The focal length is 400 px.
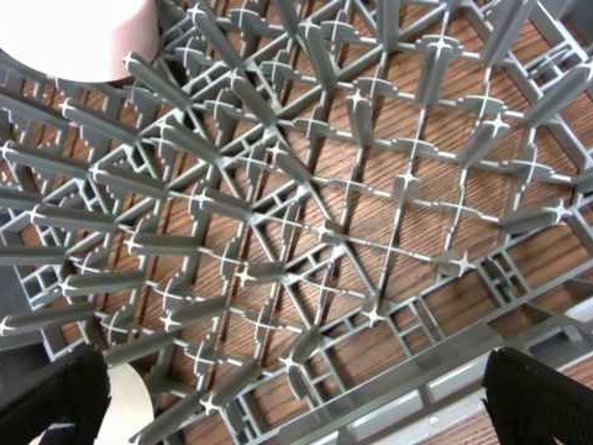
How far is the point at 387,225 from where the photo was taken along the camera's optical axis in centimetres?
30.0

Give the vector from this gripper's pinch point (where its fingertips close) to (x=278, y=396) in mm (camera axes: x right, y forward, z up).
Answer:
(-14, 214, -100)

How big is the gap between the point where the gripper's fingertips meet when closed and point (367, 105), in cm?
17.1

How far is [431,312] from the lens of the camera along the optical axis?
0.29 m

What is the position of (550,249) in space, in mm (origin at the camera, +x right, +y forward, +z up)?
(177, 277, -18)

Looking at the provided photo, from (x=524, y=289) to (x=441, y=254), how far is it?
0.06 m

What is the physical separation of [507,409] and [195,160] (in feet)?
0.97

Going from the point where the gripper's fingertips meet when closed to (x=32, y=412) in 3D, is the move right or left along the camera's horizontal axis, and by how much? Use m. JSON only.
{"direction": "left", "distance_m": 0.046}

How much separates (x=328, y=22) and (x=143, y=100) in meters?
0.16

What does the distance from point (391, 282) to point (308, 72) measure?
0.18m

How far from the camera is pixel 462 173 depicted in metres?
0.28

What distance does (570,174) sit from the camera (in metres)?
0.28

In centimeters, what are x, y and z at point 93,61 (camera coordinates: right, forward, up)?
(-13.9, 27.2, 11.0)

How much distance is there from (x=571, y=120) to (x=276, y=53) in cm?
22.5

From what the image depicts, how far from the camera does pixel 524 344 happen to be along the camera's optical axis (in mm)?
209

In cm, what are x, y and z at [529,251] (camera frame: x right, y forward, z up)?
(16.4, 28.0, -2.0)

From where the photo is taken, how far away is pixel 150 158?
0.34 m

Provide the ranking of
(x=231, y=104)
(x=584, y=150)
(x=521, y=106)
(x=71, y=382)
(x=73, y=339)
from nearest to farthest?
(x=71, y=382) → (x=584, y=150) → (x=521, y=106) → (x=231, y=104) → (x=73, y=339)

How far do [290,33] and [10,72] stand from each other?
26.7cm

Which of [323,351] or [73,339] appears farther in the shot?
[73,339]

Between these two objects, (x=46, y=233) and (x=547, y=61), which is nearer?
(x=547, y=61)

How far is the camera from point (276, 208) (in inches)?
12.15

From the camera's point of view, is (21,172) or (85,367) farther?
(21,172)

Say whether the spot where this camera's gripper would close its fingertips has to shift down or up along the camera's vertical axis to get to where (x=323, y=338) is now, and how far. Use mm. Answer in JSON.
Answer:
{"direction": "down", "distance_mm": 49}

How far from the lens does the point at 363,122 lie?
250 millimetres

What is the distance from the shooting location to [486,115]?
276mm

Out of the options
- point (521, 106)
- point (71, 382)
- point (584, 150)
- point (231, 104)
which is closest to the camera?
point (71, 382)
